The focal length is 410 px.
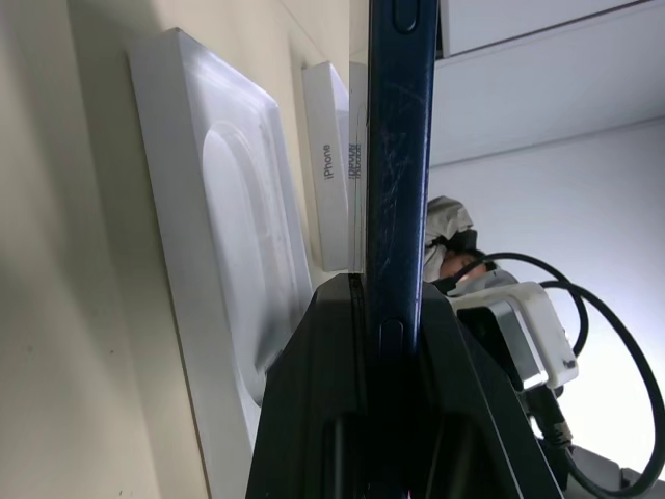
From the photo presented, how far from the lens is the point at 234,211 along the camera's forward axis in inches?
7.97

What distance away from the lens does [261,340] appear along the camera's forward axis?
0.21m

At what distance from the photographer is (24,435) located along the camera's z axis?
100mm

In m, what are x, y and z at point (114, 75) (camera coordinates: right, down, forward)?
(-0.078, -0.062, 0.145)

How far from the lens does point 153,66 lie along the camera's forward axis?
15.1 cm

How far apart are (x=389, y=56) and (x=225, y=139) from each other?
0.511ft

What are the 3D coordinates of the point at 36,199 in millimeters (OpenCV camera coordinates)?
(-81, -14, 110)

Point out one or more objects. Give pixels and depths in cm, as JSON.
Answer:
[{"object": "phone", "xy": [400, 156], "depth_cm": 6.4}]

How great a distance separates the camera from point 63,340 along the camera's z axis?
11.2 centimetres

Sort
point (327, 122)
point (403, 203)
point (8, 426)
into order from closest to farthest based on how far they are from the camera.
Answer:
point (403, 203), point (8, 426), point (327, 122)

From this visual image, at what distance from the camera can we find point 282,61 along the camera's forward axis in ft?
1.05

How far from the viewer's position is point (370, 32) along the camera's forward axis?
0.204ft

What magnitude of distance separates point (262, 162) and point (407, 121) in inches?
7.06

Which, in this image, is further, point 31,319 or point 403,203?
point 31,319

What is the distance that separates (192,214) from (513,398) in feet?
0.42

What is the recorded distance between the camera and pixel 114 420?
0.403 ft

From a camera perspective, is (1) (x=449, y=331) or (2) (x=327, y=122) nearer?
(1) (x=449, y=331)
